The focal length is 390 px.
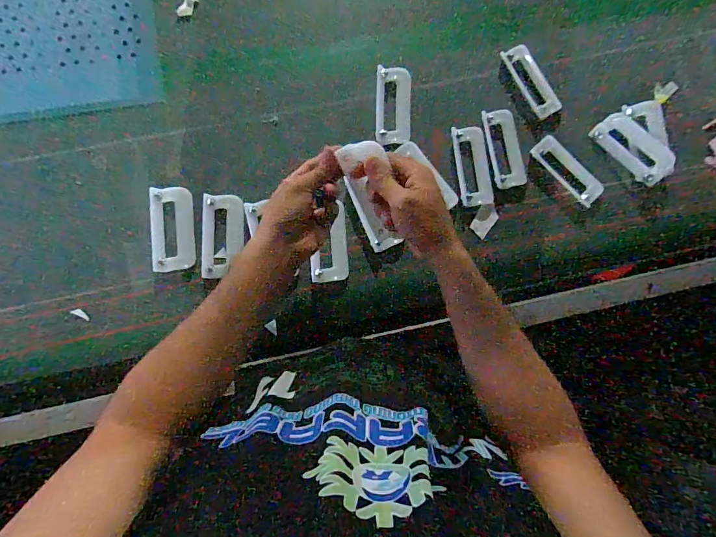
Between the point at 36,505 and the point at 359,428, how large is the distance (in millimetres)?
241

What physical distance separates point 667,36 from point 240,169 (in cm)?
69.9

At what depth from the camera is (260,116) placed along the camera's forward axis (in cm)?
62.1

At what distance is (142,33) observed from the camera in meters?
0.61

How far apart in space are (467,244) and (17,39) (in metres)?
0.75

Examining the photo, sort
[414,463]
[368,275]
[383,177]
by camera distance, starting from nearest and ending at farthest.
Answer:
[414,463] < [383,177] < [368,275]

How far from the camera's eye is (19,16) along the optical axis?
23.67 inches

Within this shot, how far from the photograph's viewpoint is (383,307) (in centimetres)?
56.0

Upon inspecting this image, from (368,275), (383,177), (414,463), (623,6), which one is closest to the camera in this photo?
(414,463)

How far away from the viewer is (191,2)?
61.6cm

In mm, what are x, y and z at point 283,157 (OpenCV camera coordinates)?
(-118, -176, 618)

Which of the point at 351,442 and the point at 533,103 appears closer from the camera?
the point at 351,442

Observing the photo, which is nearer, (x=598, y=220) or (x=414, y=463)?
(x=414, y=463)

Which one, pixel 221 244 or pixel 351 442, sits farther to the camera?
pixel 221 244

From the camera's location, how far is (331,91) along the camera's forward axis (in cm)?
62.1

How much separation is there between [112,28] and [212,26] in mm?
153

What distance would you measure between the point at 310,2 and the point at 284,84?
5.49 inches

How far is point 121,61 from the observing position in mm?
608

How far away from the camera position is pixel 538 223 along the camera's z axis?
23.71 inches

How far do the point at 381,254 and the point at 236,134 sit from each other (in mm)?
299

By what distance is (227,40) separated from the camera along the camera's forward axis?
609mm

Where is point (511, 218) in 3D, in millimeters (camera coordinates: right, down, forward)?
(234, -76, 597)

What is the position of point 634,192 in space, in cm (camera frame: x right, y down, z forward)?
(41.9, -11.5, 59.3)
